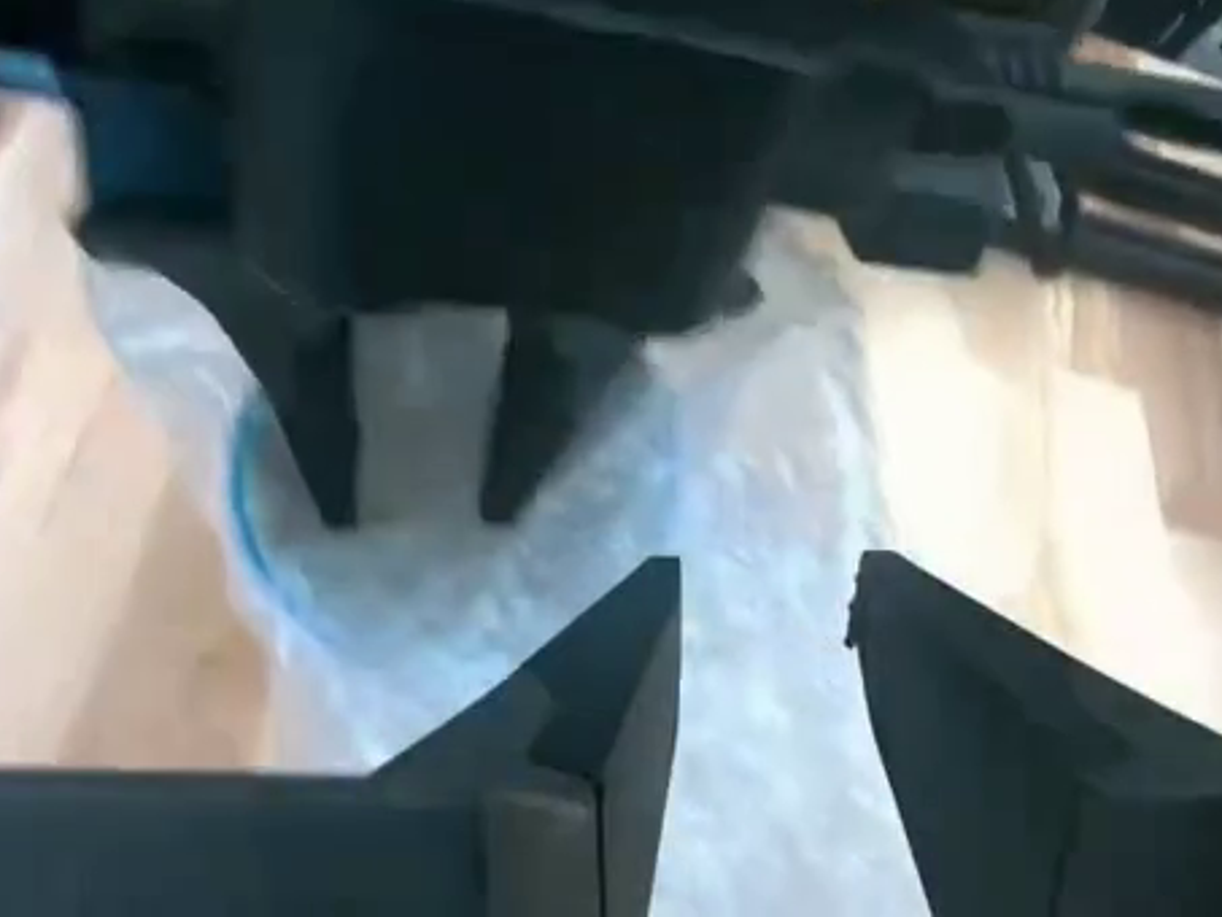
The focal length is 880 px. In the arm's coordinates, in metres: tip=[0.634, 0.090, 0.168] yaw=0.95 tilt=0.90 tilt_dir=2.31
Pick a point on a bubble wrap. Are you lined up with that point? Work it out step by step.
Bubble wrap: at (400, 608)
Where the gripper would land, going straight down: (568, 778)
Gap right in the picture ≈ -0.051 m
Gap up in the picture ≈ 0.031 m
Picture right, in the arm's axes = (cos(yaw), sin(yaw)) = (cos(0.95), sin(0.95)) = (0.582, 0.813)
Picture up, in the arm's axes = (-sin(yaw), cos(yaw)) = (-0.813, 0.582)
Move = gap right · picture right + gap up · picture up = -0.051 · (0.582, 0.813) + 0.031 · (-0.813, 0.582) = (-0.055, -0.023) m
Target = tip + move = (0.634, 0.090) + (-0.055, -0.023) = (0.579, 0.067) m
Distance to move = √((-0.055)² + (-0.023)²) = 0.060 m
Lined up (within 0.02 m)? 0.060 ≥ 0.02, so no
